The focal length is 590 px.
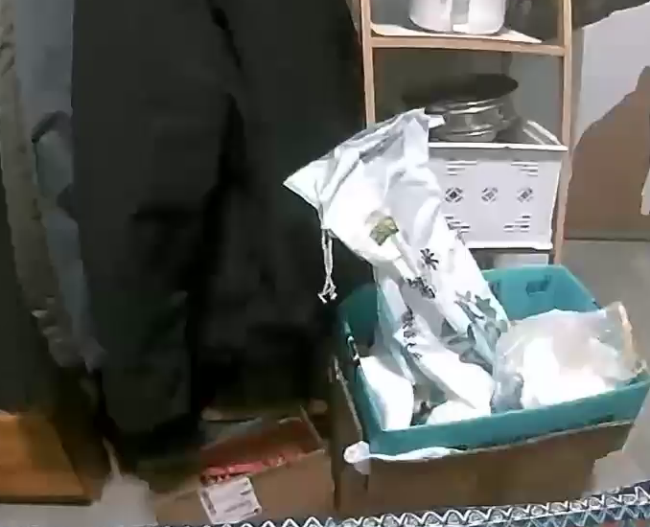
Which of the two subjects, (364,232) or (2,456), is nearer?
(364,232)

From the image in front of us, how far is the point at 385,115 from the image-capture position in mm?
962

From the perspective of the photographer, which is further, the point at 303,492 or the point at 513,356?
the point at 303,492

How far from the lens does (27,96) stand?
1.728 ft

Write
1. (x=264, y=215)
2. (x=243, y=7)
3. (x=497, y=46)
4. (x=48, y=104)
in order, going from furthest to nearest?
(x=497, y=46), (x=264, y=215), (x=243, y=7), (x=48, y=104)

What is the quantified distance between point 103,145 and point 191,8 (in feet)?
0.544

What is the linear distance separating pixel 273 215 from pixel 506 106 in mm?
463

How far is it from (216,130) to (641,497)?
539mm

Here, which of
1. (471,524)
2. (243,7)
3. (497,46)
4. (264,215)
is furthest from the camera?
(497,46)

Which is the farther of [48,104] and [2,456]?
[2,456]

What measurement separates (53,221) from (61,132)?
0.094 m

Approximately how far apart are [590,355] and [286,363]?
1.247ft

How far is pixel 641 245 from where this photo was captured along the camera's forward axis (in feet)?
5.661

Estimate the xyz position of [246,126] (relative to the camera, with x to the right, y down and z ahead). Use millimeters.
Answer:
(-82, -147, 613)

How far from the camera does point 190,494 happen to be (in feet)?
2.443

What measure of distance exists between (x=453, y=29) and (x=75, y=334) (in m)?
0.643

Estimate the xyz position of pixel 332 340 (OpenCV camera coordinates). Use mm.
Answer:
(9, 96, 732)

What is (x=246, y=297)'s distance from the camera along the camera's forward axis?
2.334ft

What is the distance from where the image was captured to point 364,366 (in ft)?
2.339

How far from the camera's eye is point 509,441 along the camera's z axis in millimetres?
602

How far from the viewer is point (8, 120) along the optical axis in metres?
0.537

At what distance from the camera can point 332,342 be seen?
73.2 cm

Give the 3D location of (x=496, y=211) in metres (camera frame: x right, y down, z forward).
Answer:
(0.245, -0.081, 0.828)
